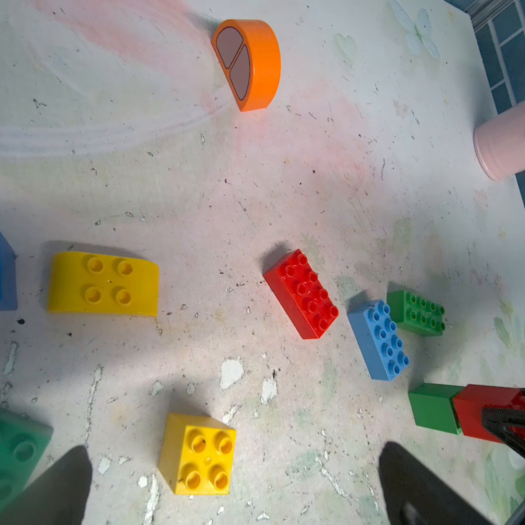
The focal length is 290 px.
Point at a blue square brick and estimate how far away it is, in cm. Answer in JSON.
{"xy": [373, 327], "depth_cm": 26.8}
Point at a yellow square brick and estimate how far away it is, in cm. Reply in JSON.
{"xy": [96, 283], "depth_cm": 16.9}
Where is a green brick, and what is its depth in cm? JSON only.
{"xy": [432, 398], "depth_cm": 28.1}
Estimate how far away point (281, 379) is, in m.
0.235
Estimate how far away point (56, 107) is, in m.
0.195
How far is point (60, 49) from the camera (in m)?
0.202
